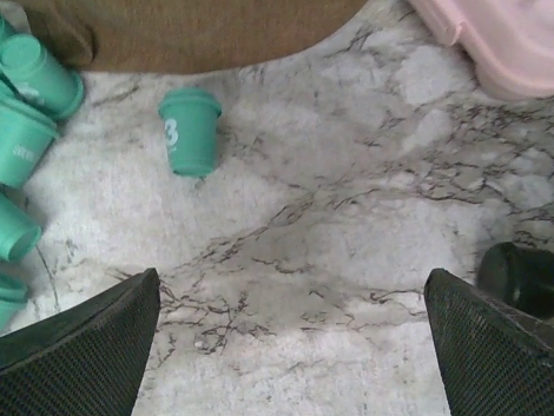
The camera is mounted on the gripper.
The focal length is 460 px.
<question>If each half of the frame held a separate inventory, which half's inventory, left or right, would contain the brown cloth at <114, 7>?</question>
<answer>left</answer>
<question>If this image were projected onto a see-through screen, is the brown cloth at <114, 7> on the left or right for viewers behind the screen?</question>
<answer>right</answer>
